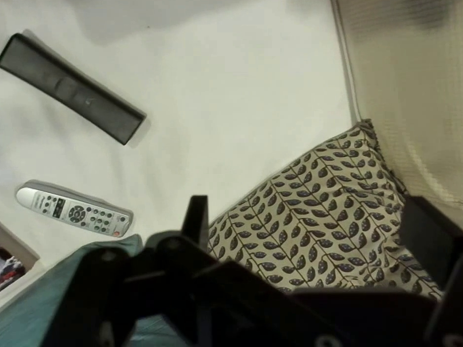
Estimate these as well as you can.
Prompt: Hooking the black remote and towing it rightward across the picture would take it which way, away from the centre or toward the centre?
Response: toward the centre

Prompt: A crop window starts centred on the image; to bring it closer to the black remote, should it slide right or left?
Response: left

